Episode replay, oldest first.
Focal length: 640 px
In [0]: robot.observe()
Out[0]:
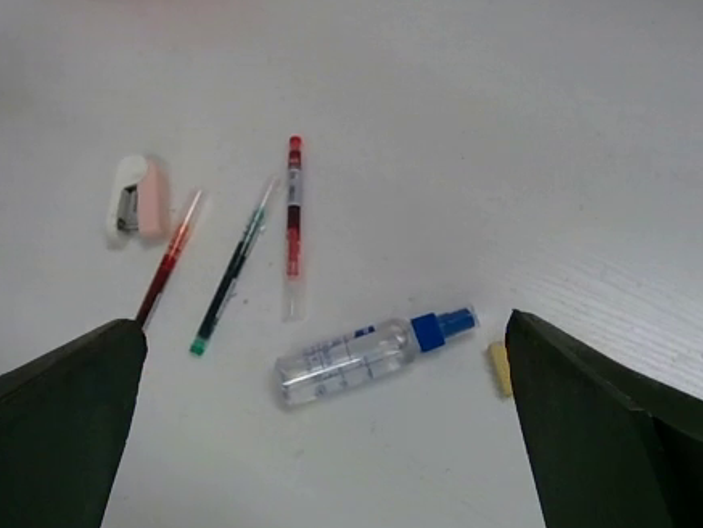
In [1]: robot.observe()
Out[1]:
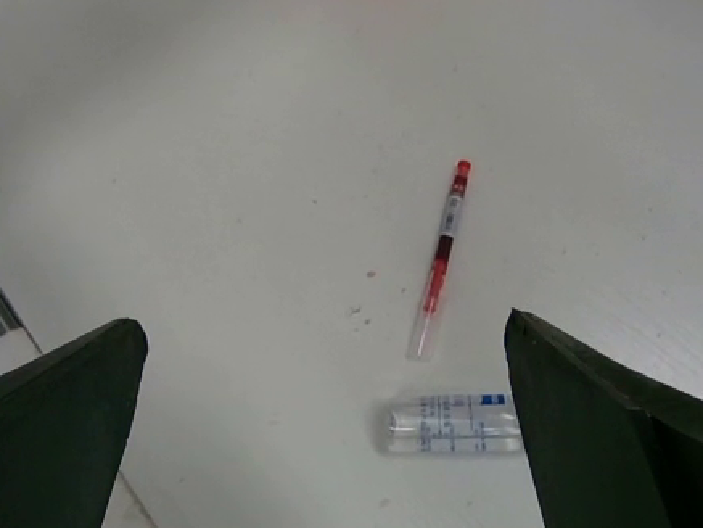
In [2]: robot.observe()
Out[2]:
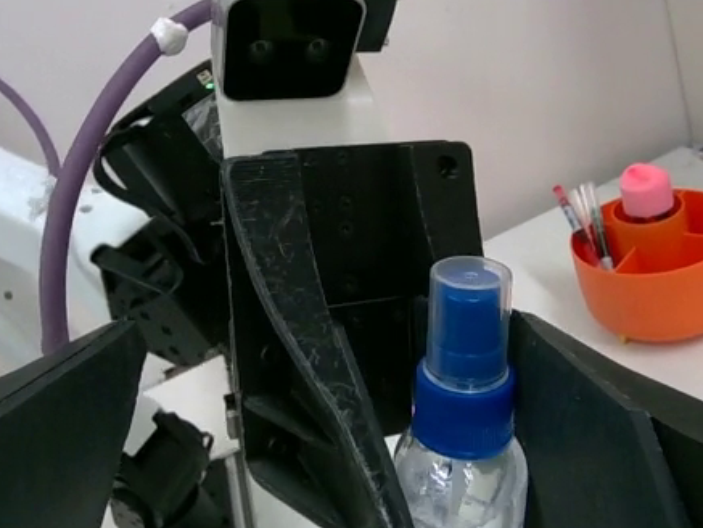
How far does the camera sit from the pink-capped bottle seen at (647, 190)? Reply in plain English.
Somewhere near 21.8 inches.
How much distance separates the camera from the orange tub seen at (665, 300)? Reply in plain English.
Close to 21.8 inches.
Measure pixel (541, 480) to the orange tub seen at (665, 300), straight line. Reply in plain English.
Somewhere around 19.3 inches.
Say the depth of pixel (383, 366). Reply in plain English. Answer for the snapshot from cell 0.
Maybe 15.7 inches.
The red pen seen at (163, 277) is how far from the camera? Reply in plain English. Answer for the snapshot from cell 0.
Depth: 18.2 inches.
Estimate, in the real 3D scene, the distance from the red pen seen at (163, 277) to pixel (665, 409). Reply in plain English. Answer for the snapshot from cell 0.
They're about 16.3 inches apart.
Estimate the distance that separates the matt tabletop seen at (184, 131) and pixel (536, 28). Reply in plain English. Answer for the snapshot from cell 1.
My estimate is 11.1 inches.
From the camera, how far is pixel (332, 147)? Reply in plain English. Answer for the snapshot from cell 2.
About 7.8 inches.
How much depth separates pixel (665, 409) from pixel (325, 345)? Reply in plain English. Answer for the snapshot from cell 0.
by 12.3 inches
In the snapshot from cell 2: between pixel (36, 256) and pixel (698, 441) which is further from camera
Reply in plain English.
Pixel (36, 256) is the farther one.
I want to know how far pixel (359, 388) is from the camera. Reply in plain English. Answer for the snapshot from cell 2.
Somewhere near 6.4 inches.
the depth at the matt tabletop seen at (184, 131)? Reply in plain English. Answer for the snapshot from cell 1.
Somewhere near 19.6 inches.
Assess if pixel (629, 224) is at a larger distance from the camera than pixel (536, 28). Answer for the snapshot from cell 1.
no
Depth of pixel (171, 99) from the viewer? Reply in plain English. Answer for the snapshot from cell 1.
20.1 inches from the camera.
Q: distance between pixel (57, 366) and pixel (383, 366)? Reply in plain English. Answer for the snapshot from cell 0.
I get 11.8 inches.
